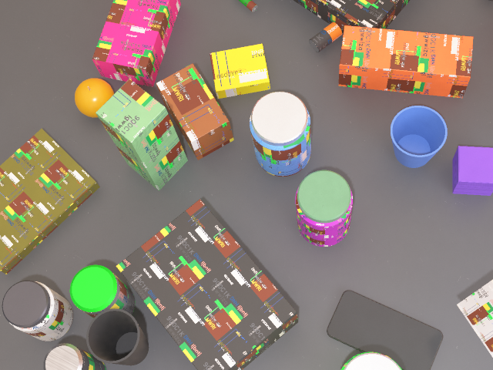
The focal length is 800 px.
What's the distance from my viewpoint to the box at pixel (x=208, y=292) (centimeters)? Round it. 111 cm
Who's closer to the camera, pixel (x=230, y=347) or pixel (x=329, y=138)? pixel (x=230, y=347)
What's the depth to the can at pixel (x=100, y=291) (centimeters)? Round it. 109 cm
